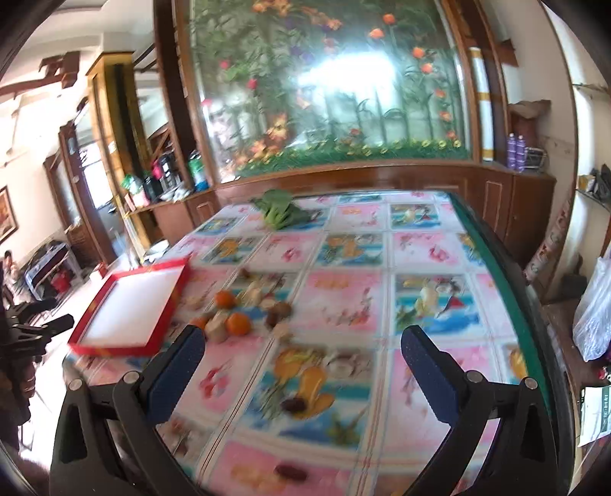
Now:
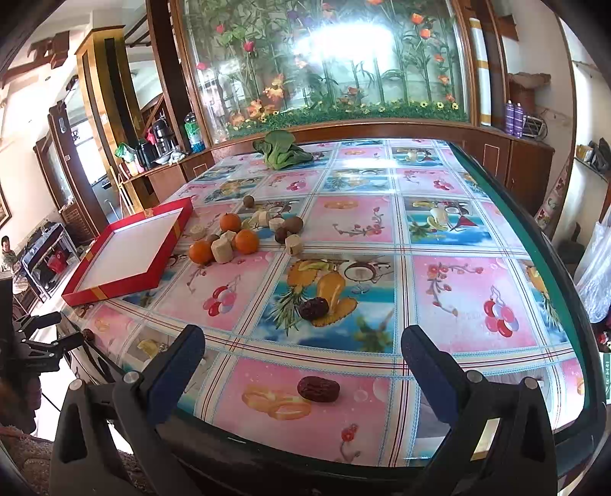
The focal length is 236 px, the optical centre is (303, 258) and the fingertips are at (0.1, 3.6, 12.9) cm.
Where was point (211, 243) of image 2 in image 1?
[206, 323]
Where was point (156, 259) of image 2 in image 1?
[156, 329]
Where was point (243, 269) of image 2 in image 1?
[235, 353]
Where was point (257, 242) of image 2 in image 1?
[248, 326]
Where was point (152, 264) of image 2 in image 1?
[152, 335]
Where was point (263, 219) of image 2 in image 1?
[256, 299]
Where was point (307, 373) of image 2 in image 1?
[283, 460]
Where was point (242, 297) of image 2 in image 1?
[233, 382]
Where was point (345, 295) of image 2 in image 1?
[324, 391]
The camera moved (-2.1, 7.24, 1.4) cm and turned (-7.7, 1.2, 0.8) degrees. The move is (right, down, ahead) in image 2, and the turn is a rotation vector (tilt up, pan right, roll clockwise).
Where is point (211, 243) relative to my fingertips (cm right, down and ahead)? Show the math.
Match in image 1: (206, 323)
Lens distortion: too large to triangulate
Depth by eye ~ 31.4 cm
Right of the camera ~ -12.9 cm
Down from the camera ~ -2.0 cm
From the fingertips = (right, down, depth) - fingertips = (-12.9, -2.0, 31.4) - (0.1, 3.6, 12.9) = (-13.0, -5.6, 18.5) cm
Between the fingers? no
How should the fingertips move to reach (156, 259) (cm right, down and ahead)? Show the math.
Match in image 1: (156, 329)
Lens distortion: too large to triangulate
Depth by eye ~ 29.2 cm
Right of the camera ~ -21.1 cm
Down from the camera ~ 0.2 cm
From the fingertips = (right, down, depth) - fingertips = (-21.1, 0.2, 29.2) - (0.1, 3.6, 12.9) = (-21.2, -3.4, 16.3) cm
Between the fingers? no
